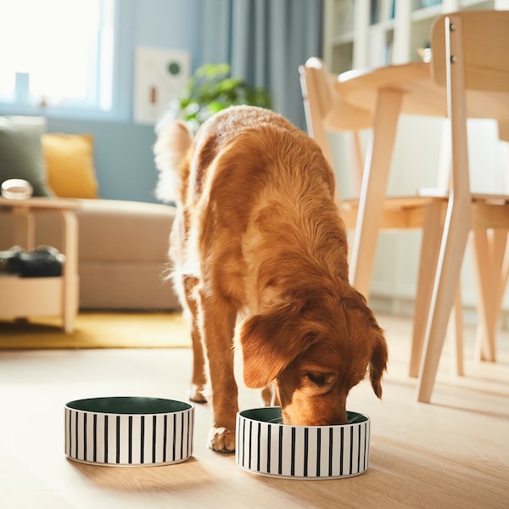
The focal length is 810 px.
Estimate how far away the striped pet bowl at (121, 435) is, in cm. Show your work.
Endpoints: (64, 430), (194, 430)
Actual size ≈ 23.4 cm
Apparent size = 194 − 64 = 130 px
Depth = focal length × actual size ÷ apparent size = 810 × 23.4 ÷ 130 = 145.8 cm
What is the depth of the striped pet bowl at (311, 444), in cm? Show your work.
Endpoints: (235, 440), (369, 447)
Actual size ≈ 23.6 cm
Apparent size = √((369 − 235)² + (447 − 440)²) = 134 px
Depth = focal length × actual size ÷ apparent size = 810 × 23.6 ÷ 134 = 142.7 cm
